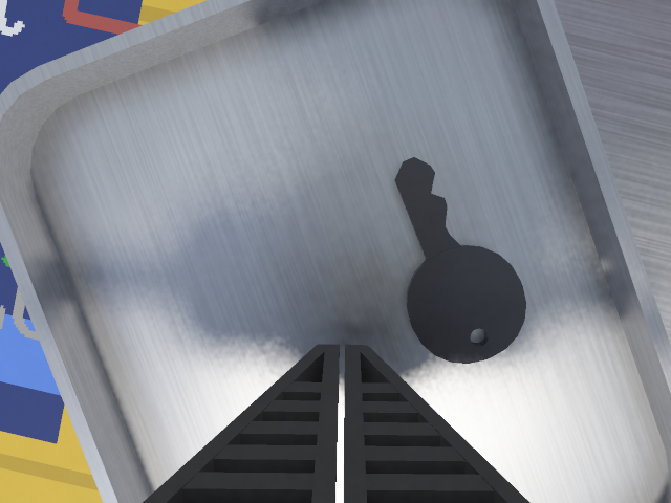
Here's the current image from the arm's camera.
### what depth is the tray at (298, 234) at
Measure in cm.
Maybe 12.2 cm.

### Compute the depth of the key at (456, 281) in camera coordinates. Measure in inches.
Close to 4.6 in.

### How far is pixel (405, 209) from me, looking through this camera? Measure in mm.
Depth: 120 mm.

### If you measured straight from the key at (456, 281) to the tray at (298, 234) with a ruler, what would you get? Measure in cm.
3.8 cm

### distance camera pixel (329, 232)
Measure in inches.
Approximately 4.8 in.

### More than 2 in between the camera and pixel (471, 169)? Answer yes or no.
yes

